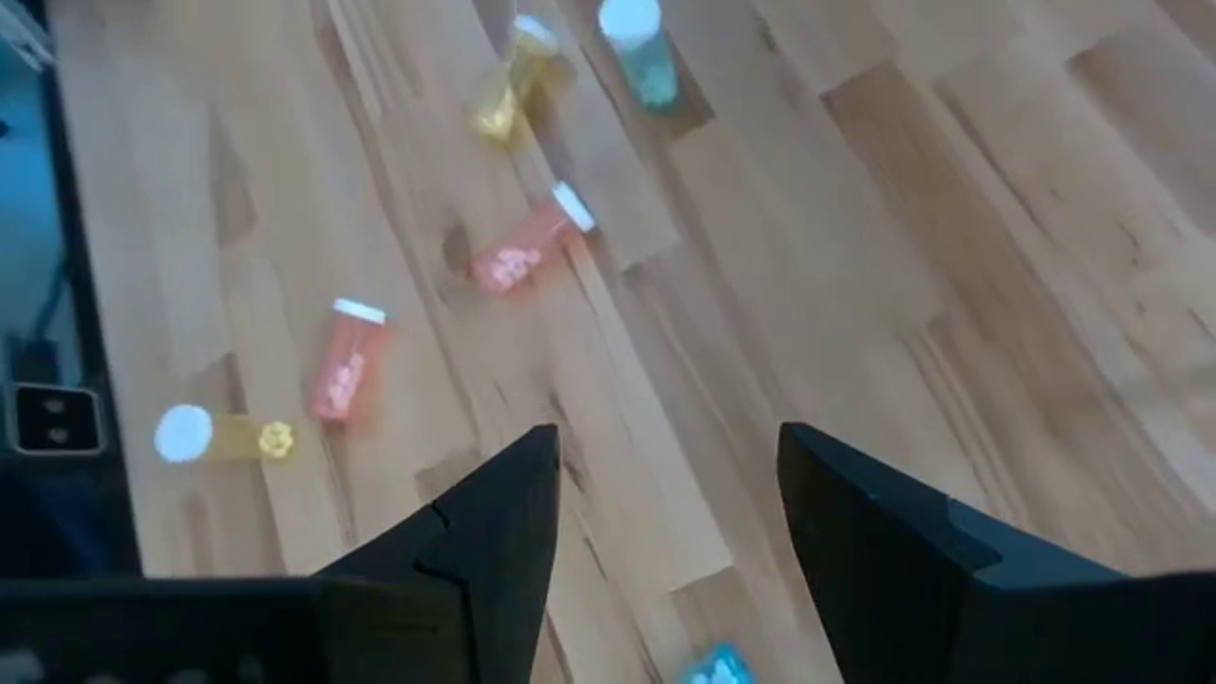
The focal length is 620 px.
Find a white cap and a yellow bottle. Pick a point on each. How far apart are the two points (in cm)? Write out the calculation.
White cap: at (183, 430), depth: about 28.6 cm
Yellow bottle: at (517, 75), depth: about 33.3 cm
Difference in the image plane: about 23.8 cm
Depth difference = 33.3 - 28.6 = 4.7 cm
Straight-line distance = sqrt(difference in the image plane^2 + depth difference^2) = sqrt(23.8^2 + 4.7^2) = 24.3 cm
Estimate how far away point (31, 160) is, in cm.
44.9
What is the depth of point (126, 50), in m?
0.448
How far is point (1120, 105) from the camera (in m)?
0.253
